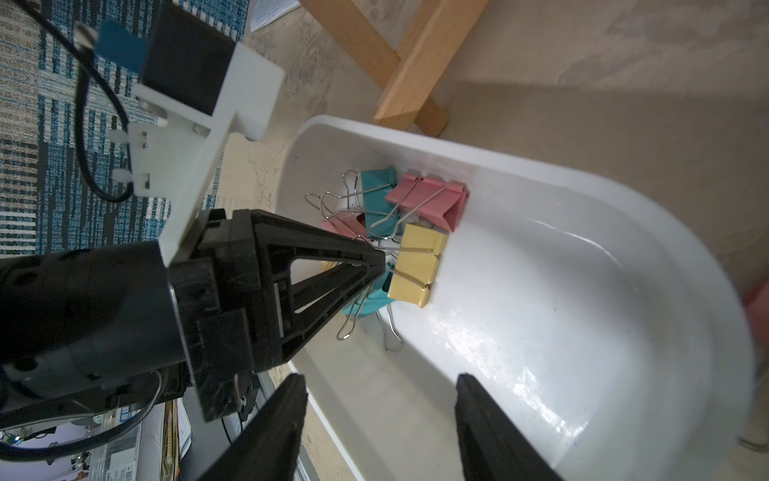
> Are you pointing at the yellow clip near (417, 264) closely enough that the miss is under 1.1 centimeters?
No.
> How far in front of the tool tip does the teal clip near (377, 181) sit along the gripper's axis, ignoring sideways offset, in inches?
Around 5.6 inches.
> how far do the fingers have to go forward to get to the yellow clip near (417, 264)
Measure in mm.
Around 96 millimeters.
